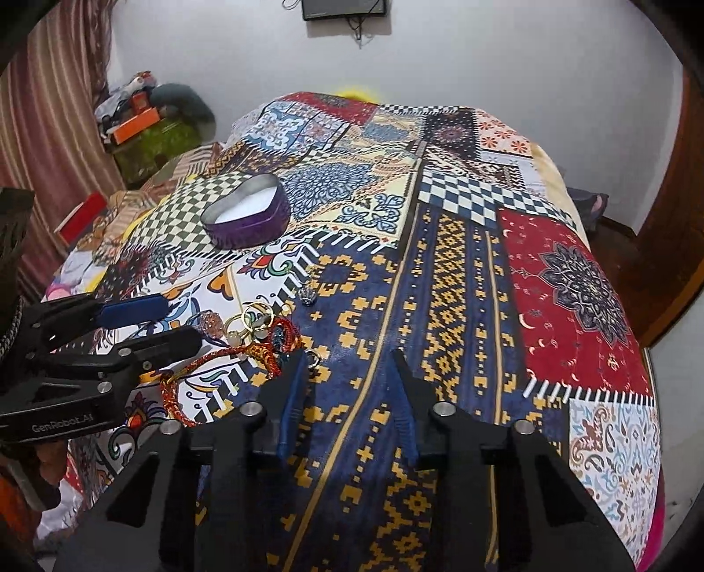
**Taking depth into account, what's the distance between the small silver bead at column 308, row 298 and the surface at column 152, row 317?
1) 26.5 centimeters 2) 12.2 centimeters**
2)

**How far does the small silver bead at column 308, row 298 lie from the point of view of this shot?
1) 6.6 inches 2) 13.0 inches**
1)

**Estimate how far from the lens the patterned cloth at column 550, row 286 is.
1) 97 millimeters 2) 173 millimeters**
2)

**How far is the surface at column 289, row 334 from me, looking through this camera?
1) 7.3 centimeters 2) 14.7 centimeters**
2)

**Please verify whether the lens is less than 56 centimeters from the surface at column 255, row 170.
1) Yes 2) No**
1)

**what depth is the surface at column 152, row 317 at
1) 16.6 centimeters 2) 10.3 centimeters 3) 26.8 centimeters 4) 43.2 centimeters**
1)

